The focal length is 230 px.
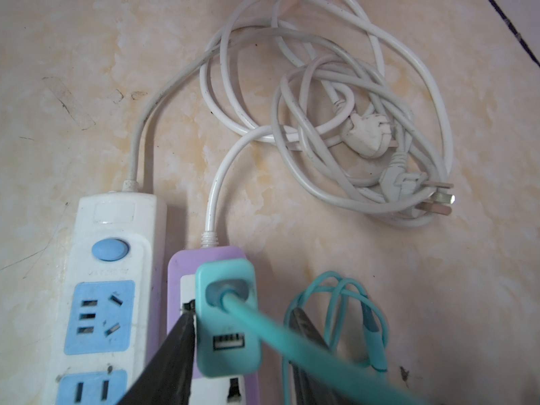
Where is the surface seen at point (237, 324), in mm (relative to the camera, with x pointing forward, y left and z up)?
(91, 14, -45)

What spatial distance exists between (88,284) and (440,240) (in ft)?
0.857

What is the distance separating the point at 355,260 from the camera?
0.191m

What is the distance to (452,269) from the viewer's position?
0.206m

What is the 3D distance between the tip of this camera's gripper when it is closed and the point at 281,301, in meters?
0.080

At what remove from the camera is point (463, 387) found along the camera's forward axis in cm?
18.1

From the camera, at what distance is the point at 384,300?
0.187 metres

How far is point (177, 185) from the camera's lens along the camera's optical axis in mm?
177

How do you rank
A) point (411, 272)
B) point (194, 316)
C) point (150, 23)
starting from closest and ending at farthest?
point (194, 316) < point (411, 272) < point (150, 23)

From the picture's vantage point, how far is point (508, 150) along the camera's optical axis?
257 mm

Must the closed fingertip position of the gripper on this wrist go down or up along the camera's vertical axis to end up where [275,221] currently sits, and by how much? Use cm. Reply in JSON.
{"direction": "up", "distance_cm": 3.2}

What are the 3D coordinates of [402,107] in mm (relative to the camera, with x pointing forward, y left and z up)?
(218, -117, 80)

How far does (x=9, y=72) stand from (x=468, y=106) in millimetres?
454

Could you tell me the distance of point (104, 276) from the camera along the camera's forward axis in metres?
0.124

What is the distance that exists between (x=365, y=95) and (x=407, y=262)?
15.0 cm

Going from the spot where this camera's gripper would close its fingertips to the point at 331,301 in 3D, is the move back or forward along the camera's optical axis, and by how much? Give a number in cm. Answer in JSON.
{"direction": "forward", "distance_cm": 6.5}

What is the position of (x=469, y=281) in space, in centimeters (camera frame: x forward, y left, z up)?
(20.6, -15.6, -5.8)

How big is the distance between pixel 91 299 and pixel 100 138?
0.406 ft

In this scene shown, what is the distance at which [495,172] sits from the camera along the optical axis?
245 mm

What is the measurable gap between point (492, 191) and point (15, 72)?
1.479ft

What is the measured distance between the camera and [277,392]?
0.154 metres

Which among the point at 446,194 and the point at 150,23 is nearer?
the point at 446,194

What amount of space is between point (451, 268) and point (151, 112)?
28.1 cm

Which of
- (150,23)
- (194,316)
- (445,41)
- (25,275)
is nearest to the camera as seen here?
(194,316)

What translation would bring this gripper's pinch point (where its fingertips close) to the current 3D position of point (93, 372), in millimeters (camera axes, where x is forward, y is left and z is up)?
(17, 79, -38)

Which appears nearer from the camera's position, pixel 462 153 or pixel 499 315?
pixel 499 315
